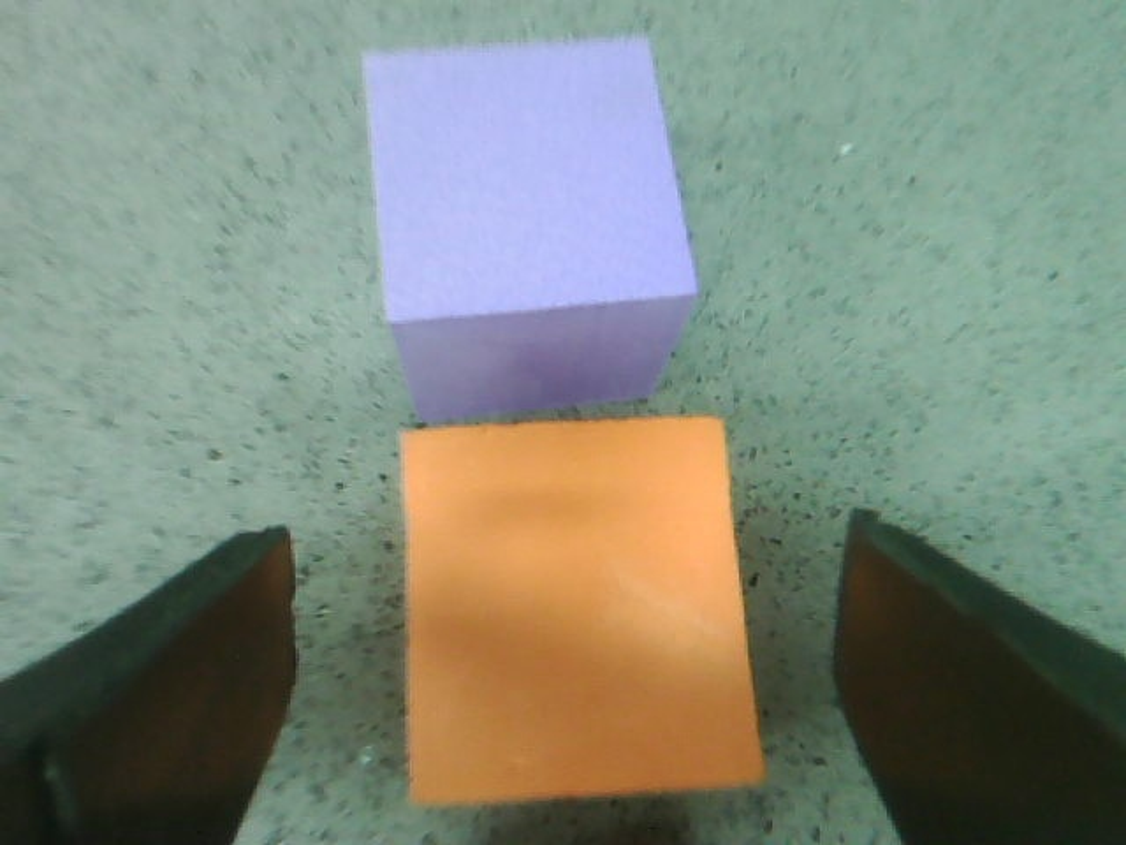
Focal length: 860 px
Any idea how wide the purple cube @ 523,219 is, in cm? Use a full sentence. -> A gripper closing on the purple cube @ 523,219 needs an opening of about 6.0 centimetres.
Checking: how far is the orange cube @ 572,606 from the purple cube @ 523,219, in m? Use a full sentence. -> The purple cube @ 523,219 lies at a distance from the orange cube @ 572,606 of about 0.075 metres.
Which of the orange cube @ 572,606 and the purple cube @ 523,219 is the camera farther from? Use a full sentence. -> Of the orange cube @ 572,606 and the purple cube @ 523,219, the camera is farther from the purple cube.
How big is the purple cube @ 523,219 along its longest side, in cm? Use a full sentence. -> The longest visible dimension of the purple cube @ 523,219 is 8.5 centimetres.
